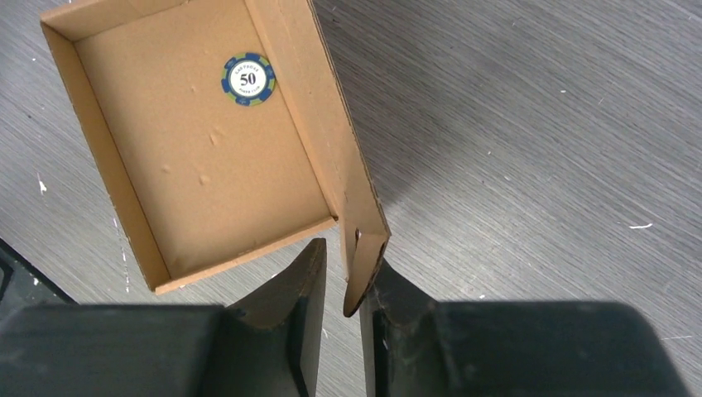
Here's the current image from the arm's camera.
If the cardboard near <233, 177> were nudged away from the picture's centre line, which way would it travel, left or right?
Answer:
left
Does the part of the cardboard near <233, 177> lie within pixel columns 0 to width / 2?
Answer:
yes
